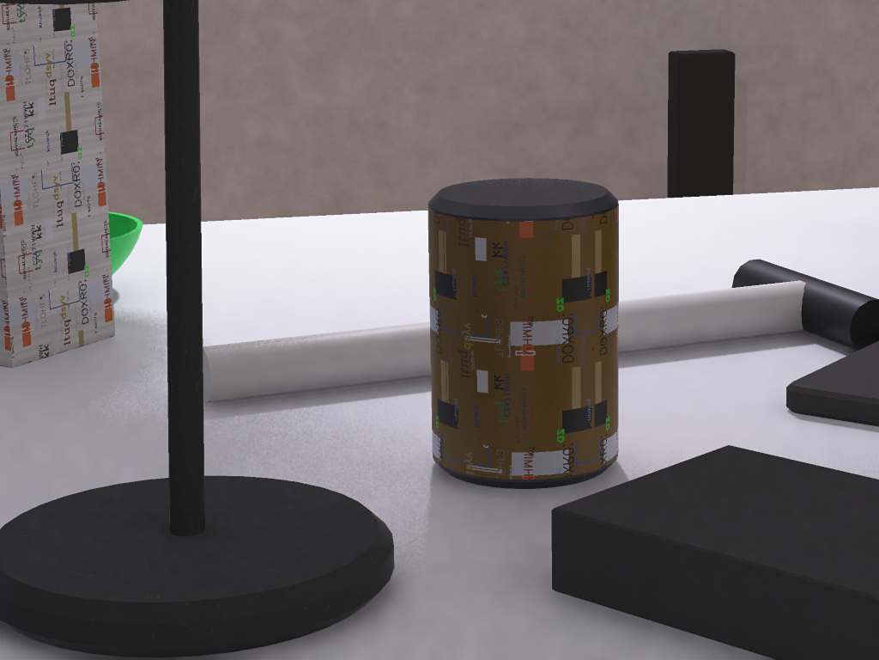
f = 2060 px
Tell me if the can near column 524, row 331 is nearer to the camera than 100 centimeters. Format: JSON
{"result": true}
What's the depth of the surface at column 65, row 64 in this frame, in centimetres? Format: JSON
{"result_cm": 100.0}
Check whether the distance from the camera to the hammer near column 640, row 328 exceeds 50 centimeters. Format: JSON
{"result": true}
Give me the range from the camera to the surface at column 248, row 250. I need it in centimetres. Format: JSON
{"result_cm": 127.0}
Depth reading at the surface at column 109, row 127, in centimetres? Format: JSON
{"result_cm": 411.4}
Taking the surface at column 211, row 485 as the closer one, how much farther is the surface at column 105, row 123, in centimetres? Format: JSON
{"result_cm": 336.6}
